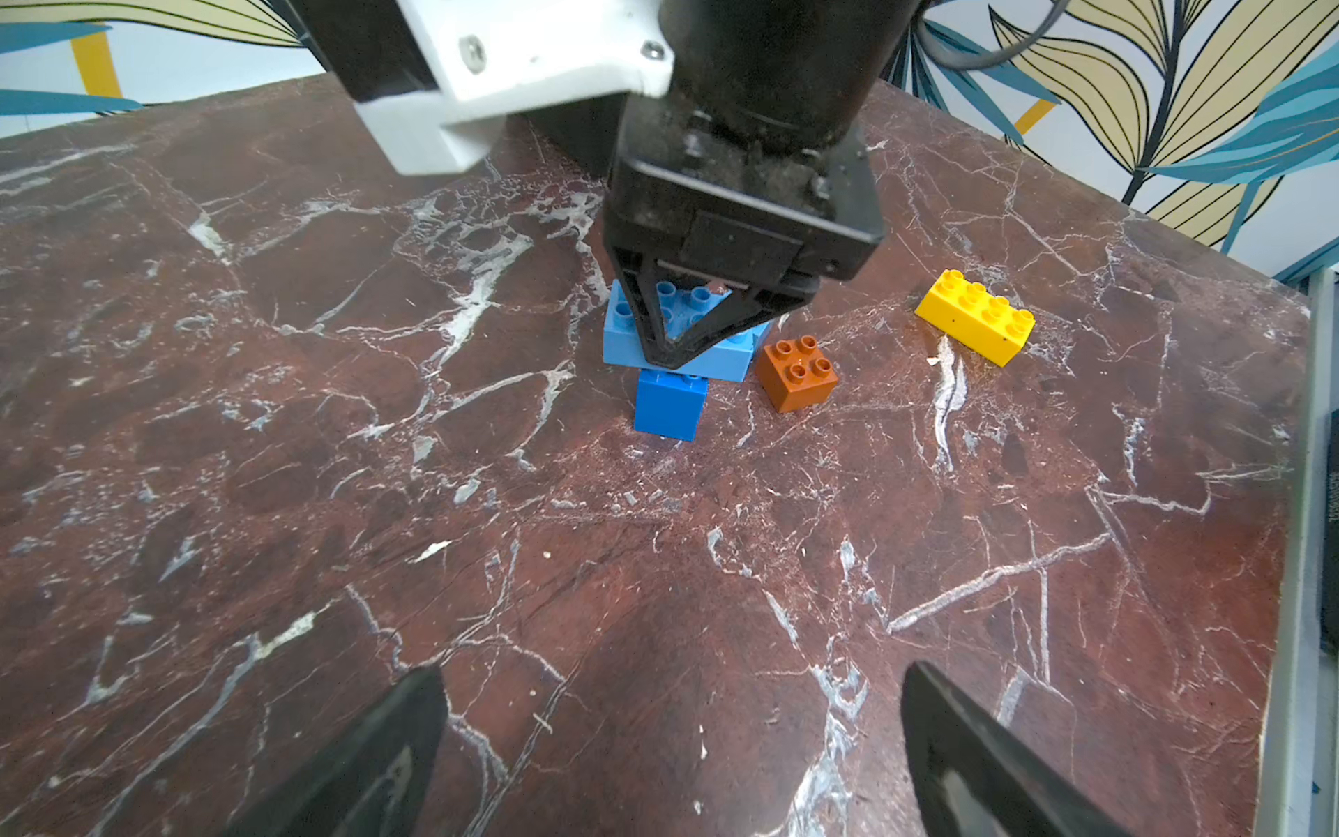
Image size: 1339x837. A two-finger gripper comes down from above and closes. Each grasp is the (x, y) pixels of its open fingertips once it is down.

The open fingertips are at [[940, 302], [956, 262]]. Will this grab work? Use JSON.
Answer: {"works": false, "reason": "finger_hits_object"}

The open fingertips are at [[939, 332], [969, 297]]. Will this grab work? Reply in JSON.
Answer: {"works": true}

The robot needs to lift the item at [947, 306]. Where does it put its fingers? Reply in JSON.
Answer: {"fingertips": [[923, 282], [1029, 347]]}

